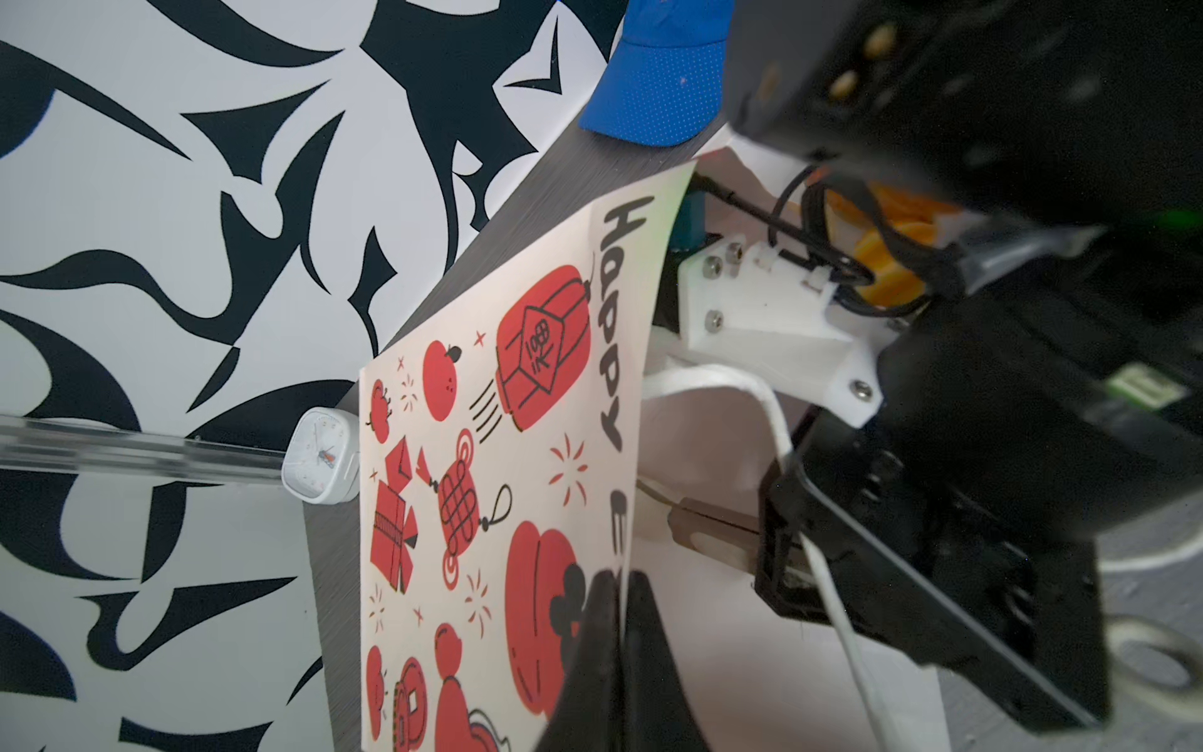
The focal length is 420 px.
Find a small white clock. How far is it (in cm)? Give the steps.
Pixel: (319, 474)
Edges: (320, 407), (320, 503)
Apparent span = 503 - 407 = 96 px
Real span ~ 9.8 cm
Depth = focal length * real span / apparent span = 420 * 9.8 / 96 = 42.9 cm
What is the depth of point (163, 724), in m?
0.37
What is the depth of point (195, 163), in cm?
36.8
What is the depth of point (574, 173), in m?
0.45
